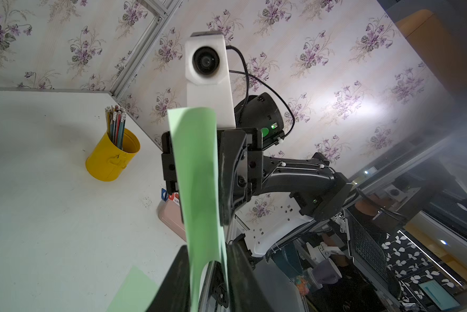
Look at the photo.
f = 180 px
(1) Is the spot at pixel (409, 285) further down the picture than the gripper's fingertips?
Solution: yes
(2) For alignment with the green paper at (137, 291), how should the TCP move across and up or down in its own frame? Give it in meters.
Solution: left by 0.156 m, down by 0.330 m
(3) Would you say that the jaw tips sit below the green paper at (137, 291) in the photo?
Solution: no
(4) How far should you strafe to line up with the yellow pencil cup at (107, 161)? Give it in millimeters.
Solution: left by 264 mm
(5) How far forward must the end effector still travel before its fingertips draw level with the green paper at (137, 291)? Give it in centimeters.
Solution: 14.7 cm
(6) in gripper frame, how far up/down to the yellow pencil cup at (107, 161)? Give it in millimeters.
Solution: down by 139 mm
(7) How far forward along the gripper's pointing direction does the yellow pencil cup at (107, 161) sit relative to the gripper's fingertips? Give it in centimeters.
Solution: 33.0 cm
